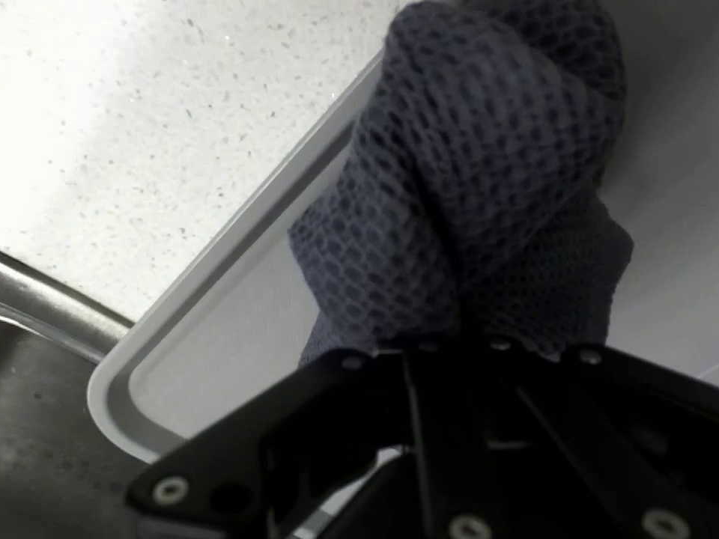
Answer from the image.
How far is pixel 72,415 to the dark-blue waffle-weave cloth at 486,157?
Taking depth into account, pixel 72,415 and the dark-blue waffle-weave cloth at 486,157 are 562 millimetres apart.
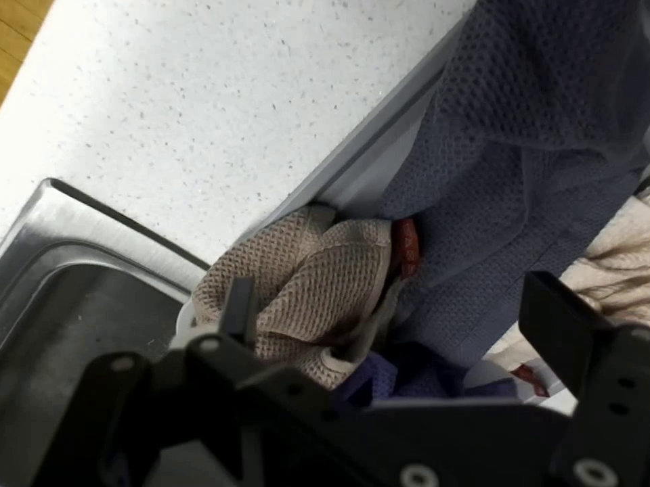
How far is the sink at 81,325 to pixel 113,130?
Taking depth into account, the sink at 81,325 and pixel 113,130 are 202 millimetres apart.
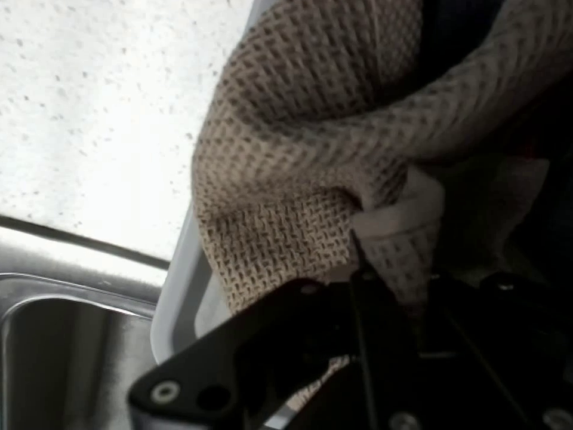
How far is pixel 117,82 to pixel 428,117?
Taking depth into account, pixel 117,82 and pixel 428,117 are 131 millimetres apart.
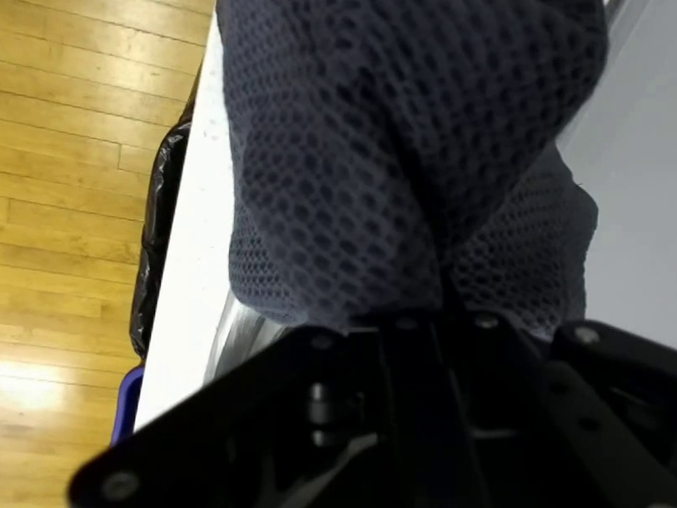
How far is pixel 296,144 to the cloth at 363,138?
Taking depth into account, pixel 296,144 and the cloth at 363,138 are 16 millimetres apart.
